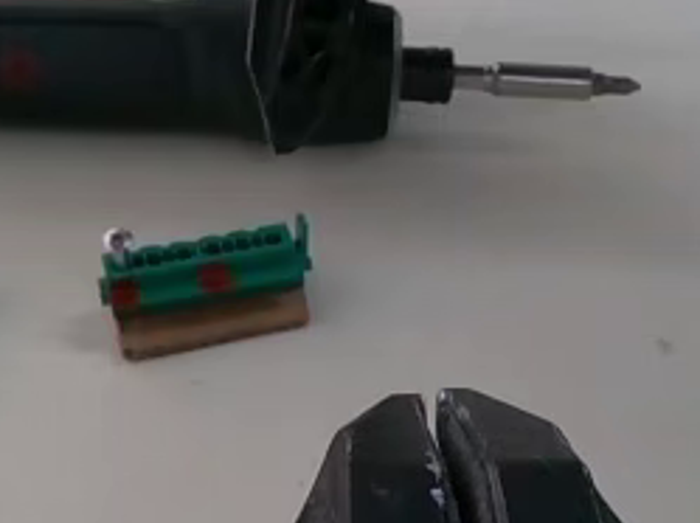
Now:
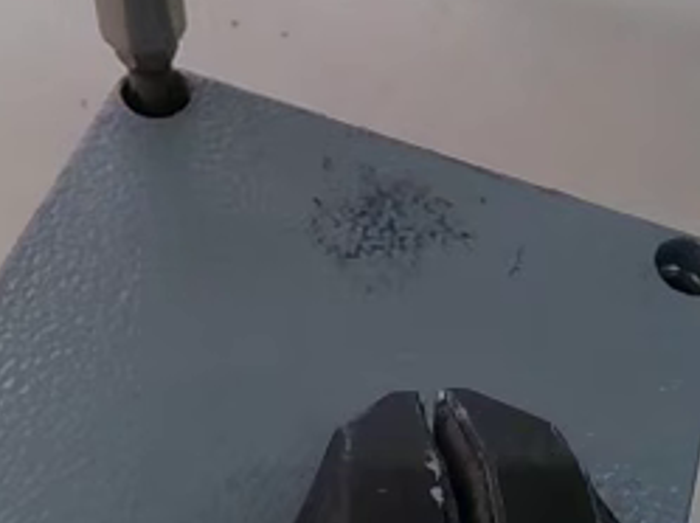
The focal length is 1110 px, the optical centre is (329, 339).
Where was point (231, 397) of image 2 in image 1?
out of view
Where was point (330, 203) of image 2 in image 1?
out of view
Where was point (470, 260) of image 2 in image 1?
out of view
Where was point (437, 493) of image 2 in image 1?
on the gripper
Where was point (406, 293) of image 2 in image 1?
out of view
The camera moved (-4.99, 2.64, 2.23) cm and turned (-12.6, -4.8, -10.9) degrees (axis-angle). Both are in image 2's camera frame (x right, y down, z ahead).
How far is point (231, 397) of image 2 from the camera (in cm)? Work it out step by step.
Same point in image 1: out of view, so can't triangulate
Depth ≈ 10.6 cm
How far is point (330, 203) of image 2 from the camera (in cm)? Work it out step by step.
Same point in image 1: out of view, so can't triangulate
Depth ≈ 11.8 cm
